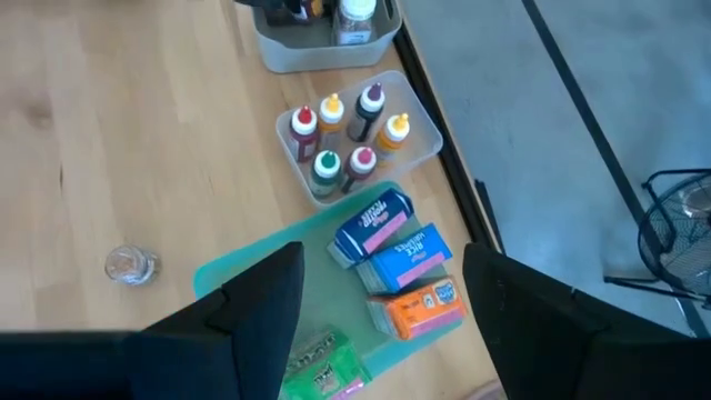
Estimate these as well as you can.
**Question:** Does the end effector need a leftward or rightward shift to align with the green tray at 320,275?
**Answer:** left

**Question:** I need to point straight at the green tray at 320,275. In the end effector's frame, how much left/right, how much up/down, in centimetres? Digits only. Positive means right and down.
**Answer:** (-5.3, 19.5)

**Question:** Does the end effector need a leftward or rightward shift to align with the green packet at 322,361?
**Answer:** left

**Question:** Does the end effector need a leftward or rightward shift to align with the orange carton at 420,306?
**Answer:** right

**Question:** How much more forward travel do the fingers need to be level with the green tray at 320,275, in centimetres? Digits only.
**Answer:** 29.5

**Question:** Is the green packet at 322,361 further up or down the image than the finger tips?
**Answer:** down

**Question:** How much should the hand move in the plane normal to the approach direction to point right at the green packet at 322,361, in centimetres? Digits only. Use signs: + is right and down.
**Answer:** (-3.8, 19.0)

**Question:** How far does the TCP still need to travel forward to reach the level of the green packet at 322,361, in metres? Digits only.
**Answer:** 0.150

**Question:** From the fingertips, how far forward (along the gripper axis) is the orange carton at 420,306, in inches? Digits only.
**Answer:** 7.3

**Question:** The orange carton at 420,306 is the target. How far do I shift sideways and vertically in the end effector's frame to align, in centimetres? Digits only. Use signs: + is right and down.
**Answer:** (5.2, 15.9)

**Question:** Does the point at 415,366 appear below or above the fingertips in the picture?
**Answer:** below

